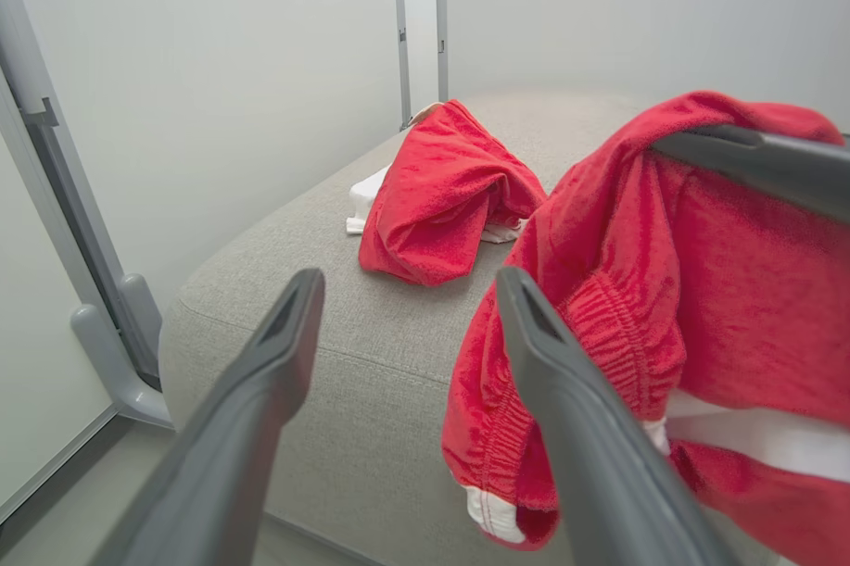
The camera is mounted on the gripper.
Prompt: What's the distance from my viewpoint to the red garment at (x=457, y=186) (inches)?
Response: ~13.6 in

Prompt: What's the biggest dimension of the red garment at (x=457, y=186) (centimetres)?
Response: ~15.5 cm

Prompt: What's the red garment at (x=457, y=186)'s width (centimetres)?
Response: ~10.0 cm

